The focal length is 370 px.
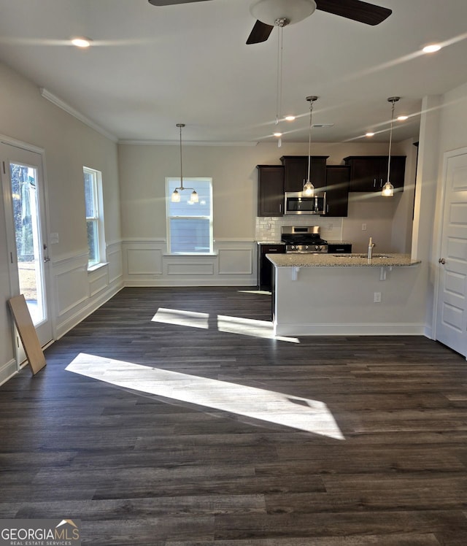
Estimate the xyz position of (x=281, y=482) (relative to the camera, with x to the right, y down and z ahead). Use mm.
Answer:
(261, 1146, 2047)

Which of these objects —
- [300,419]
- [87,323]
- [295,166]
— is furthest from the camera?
[295,166]

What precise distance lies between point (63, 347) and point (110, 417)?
172 cm

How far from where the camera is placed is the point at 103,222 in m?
6.14

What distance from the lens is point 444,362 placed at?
3.71m

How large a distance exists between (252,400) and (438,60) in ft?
10.6

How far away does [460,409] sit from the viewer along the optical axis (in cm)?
280

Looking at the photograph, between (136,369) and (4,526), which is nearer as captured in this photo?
(4,526)

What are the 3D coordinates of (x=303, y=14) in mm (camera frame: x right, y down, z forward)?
(345, -1277, 1855)

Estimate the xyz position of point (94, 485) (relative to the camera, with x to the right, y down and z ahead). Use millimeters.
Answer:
(-752, 1147, 2027)

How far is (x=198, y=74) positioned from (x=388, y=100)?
227 cm

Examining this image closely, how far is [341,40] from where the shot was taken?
111 inches

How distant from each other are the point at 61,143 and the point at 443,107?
4.38m

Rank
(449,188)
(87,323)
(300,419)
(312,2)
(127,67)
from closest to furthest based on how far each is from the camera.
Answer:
(312,2) → (300,419) → (127,67) → (449,188) → (87,323)

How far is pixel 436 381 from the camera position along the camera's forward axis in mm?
3277

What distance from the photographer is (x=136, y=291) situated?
6.99 metres

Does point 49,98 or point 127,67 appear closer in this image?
point 127,67

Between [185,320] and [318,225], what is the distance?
3509mm

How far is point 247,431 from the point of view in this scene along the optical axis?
252 centimetres

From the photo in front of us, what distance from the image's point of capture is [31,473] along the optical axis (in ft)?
6.94

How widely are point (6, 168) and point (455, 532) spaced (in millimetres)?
4015

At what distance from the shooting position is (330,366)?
141 inches

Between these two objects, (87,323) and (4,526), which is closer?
(4,526)
